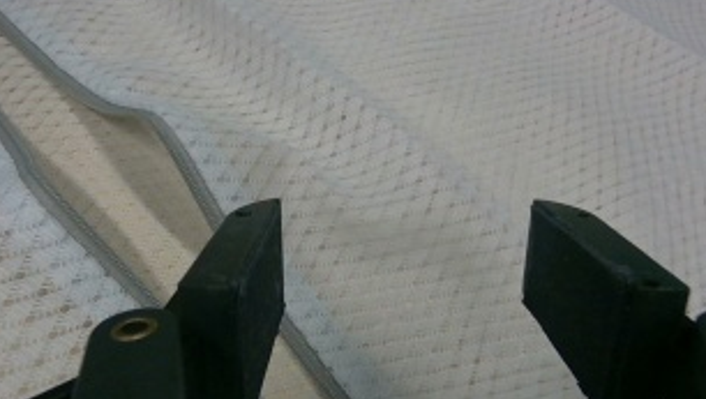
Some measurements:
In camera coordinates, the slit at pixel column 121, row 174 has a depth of 17 cm.
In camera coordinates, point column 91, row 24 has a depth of 21 cm.
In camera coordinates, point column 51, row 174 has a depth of 17 cm.
